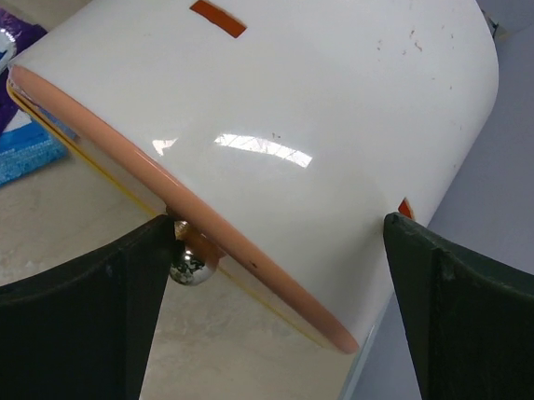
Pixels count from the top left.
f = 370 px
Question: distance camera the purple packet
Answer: about 10.9 in

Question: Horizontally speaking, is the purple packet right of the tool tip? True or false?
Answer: false

